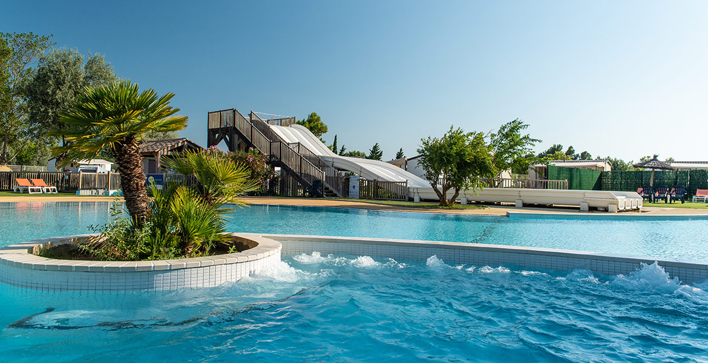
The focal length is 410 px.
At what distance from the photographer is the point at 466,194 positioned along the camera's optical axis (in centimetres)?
1752

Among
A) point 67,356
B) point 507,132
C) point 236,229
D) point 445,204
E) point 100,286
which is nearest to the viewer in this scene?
point 67,356

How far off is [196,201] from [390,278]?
2734 millimetres

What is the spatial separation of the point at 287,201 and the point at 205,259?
1404 cm

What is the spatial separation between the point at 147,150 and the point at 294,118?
11.7 m

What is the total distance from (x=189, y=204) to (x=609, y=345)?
4.71 meters

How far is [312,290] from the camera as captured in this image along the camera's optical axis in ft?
16.4

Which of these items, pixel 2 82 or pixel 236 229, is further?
pixel 2 82

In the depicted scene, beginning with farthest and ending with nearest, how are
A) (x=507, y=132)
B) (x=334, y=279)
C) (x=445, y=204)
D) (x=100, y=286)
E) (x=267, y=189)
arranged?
(x=507, y=132) > (x=267, y=189) > (x=445, y=204) > (x=334, y=279) > (x=100, y=286)

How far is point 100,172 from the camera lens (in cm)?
2278

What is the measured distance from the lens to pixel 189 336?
140 inches

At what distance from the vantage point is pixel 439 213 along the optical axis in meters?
13.4

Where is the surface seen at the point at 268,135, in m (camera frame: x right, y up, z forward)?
(-5.06, 2.74, 24.53)

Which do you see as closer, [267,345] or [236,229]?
[267,345]

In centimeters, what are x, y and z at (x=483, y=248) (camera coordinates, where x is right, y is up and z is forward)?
(193, -100, 616)

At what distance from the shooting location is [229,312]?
13.6 feet

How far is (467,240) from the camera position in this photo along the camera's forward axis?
8.31 metres

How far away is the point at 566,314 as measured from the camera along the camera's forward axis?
4242mm

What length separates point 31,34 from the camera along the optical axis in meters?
27.9

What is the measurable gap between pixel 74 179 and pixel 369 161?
57.1ft

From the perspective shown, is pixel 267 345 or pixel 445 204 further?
pixel 445 204

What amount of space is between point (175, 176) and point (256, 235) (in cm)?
157

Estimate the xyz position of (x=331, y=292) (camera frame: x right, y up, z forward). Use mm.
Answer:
(-263, -1321, 4938)
